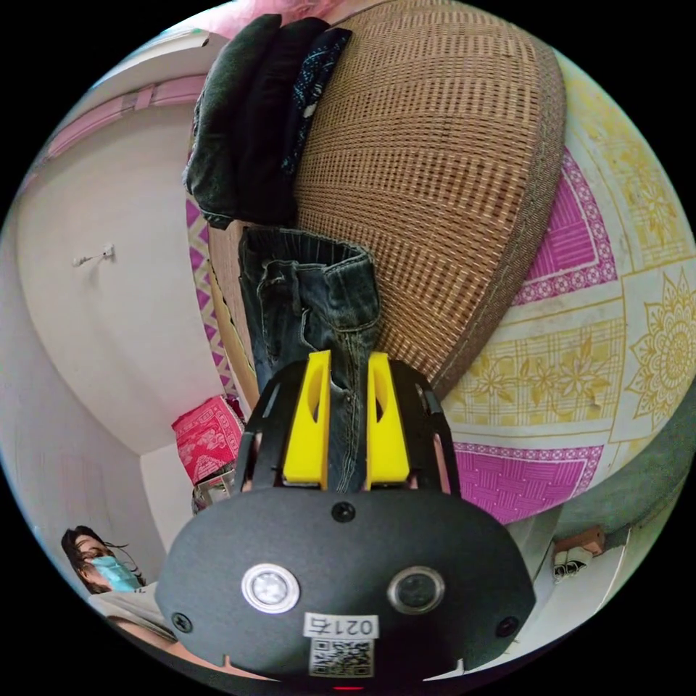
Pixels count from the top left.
range to the surface at [219, 394]: 247.0 cm
range to the surface at [452, 390]: 15.1 cm
range to the surface at [394, 456]: 6.5 cm
range to the surface at [251, 211]: 20.1 cm
